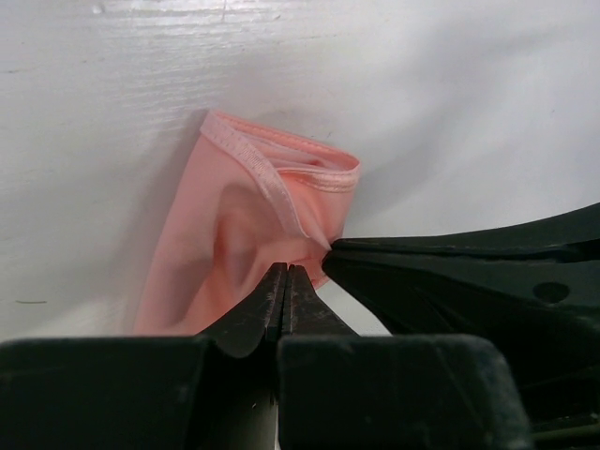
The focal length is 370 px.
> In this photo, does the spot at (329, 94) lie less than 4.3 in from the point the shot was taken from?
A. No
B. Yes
A.
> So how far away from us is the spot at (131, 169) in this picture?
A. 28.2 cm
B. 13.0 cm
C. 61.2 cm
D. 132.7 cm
B.
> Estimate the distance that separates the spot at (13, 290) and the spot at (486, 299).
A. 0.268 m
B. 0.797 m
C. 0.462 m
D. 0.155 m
D.
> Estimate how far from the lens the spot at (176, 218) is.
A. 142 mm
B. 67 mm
A.
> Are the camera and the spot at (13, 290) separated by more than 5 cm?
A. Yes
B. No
A.
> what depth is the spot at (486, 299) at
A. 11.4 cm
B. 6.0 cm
A.
